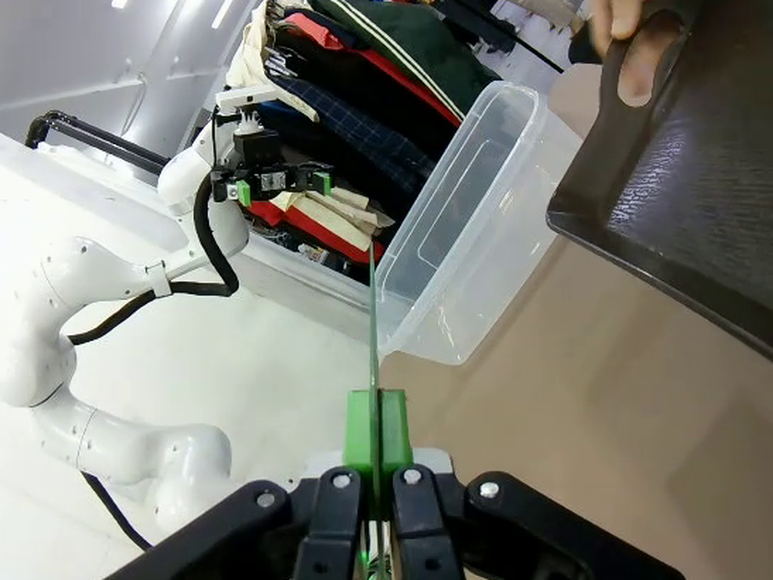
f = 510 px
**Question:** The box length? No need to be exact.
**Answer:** The true length of the box, not its pixel size, is 29cm.

